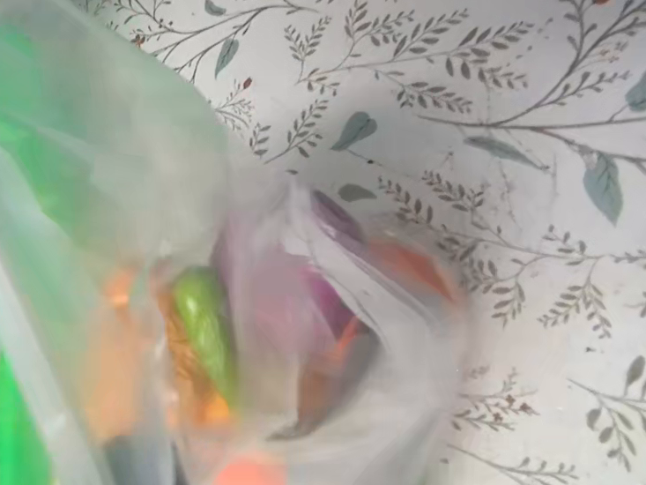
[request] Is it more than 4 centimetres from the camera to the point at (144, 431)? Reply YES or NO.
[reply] YES.
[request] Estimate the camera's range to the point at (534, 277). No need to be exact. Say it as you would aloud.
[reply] Thirty-six centimetres.
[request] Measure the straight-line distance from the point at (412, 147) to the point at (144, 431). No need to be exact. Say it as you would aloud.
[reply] Thirty-three centimetres.
